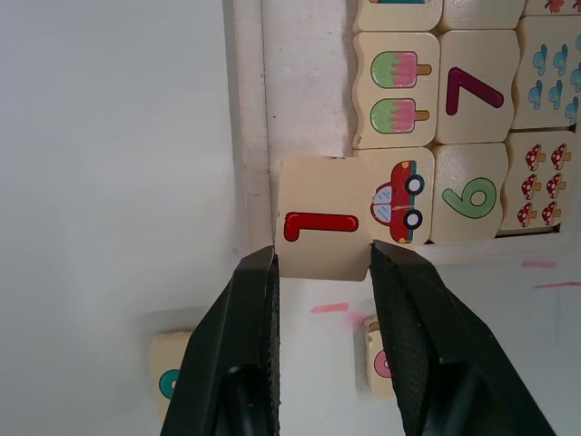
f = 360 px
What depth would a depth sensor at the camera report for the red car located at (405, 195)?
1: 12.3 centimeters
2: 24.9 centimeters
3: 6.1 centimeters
1
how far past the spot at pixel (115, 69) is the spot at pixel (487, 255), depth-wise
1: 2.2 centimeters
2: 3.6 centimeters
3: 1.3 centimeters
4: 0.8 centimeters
2
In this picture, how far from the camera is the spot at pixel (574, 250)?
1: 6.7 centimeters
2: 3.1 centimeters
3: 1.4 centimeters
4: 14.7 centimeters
4
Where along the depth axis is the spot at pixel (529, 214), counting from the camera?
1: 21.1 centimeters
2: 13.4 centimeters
2
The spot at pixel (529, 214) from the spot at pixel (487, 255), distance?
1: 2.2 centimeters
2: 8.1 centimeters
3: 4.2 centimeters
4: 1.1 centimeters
1
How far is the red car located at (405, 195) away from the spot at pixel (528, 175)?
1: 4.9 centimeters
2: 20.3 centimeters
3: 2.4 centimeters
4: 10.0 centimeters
1
